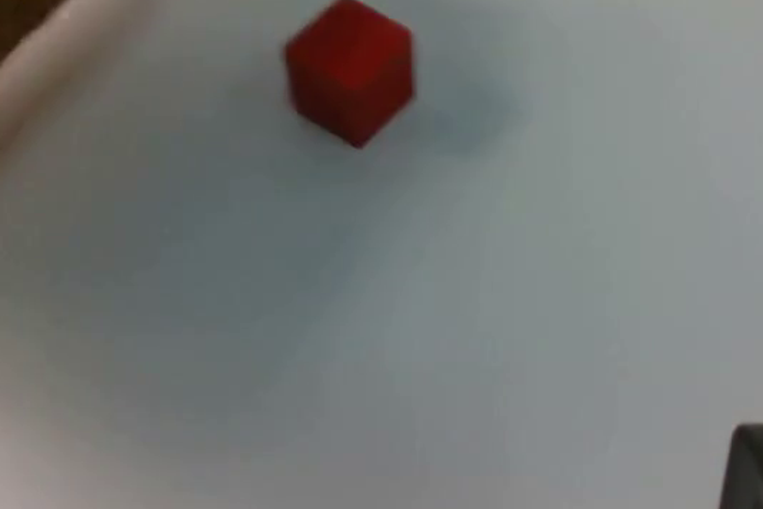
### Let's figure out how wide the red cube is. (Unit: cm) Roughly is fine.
7 centimetres

